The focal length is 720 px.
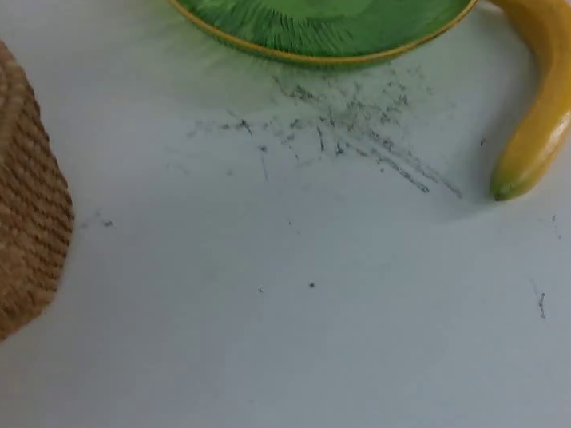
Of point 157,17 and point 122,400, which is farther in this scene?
point 157,17

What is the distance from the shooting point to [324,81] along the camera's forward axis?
0.50 meters

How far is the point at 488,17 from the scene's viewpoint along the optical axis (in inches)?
20.98

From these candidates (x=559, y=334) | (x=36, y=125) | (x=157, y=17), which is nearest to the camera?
(x=36, y=125)

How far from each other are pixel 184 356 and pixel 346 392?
0.09 metres

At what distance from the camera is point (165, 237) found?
16.72 inches

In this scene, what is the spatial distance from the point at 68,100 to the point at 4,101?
15.6 centimetres

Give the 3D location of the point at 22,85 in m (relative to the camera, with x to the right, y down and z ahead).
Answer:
(-0.111, -0.054, 0.324)

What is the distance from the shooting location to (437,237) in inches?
17.49

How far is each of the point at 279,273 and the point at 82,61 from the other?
0.638ft

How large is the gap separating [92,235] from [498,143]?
267mm

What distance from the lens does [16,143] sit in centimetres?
32.2

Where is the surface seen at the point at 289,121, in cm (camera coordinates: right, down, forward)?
(0.3, -6.0, 47.8)

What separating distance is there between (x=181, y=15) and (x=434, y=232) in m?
0.23

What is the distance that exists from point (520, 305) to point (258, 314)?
0.519 ft

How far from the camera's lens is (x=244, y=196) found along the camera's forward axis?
44.5 cm

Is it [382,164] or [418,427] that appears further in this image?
[382,164]

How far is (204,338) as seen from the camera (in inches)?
15.50

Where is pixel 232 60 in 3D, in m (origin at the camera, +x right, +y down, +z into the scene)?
(-0.035, -0.103, 0.498)

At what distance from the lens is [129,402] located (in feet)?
1.22

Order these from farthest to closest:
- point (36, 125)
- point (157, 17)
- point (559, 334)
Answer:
point (157, 17), point (559, 334), point (36, 125)

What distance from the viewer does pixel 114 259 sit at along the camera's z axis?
1.359 ft

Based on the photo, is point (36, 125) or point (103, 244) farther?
point (103, 244)
